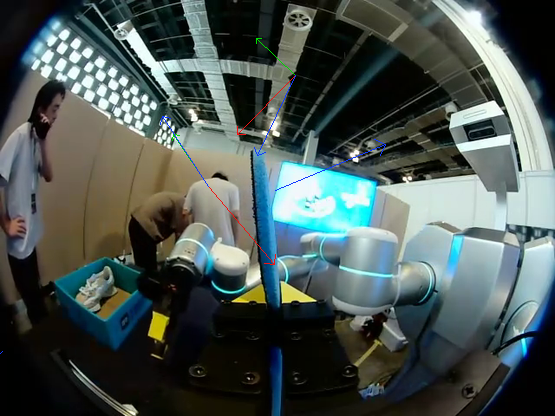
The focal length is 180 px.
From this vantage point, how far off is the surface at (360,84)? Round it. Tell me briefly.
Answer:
Depth: 11 feet.
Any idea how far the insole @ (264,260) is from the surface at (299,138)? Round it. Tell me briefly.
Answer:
Best guess: 26 feet.
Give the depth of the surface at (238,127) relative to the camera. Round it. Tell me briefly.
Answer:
The depth is 24 feet.
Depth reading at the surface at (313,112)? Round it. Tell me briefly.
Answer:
About 19 feet.
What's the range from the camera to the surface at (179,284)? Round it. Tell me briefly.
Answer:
Close to 1 foot.
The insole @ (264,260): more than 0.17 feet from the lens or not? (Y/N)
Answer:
Y
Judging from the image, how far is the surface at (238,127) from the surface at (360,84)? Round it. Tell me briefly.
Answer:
Roughly 18 feet in a straight line.
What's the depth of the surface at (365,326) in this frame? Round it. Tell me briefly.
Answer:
Looks like 6 feet.
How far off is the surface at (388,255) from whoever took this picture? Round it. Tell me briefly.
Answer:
That's 1 foot.
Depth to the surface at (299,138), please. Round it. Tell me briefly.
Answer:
I'd estimate 24 feet.
